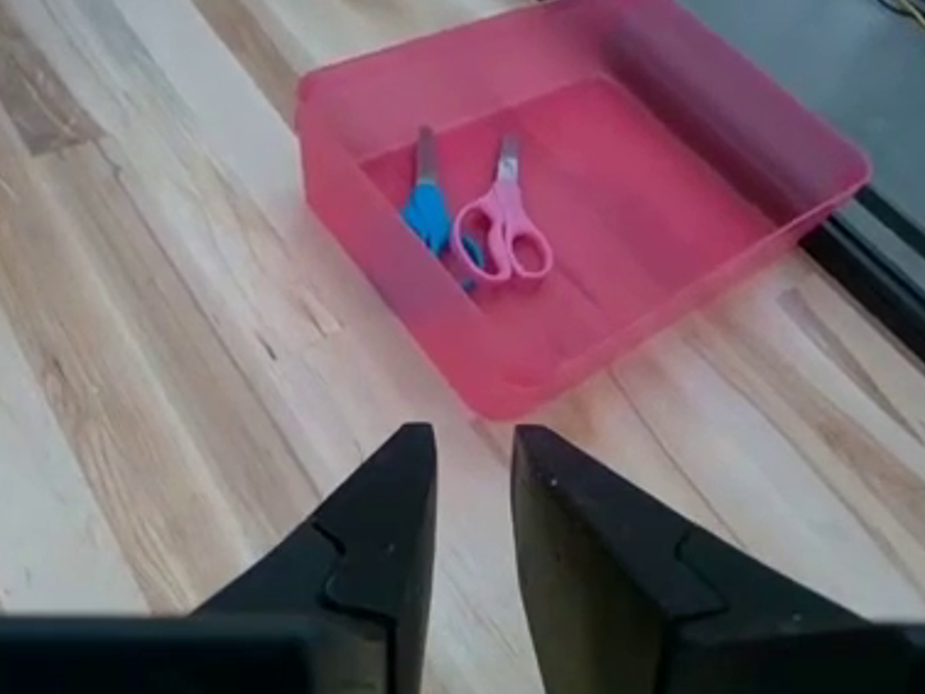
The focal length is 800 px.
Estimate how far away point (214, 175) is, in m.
0.425
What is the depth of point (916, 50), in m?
2.415
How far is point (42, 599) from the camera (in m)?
0.292
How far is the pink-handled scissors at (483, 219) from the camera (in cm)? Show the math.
True size ≈ 4.3 cm
Opposite edges: (451, 229), (524, 207)
Apparent size = √((524 − 451)² + (229 − 207)²) = 76 px
Distance from the camera = focal length × true size / apparent size = 800 × 4.3 / 76 = 45.3 cm
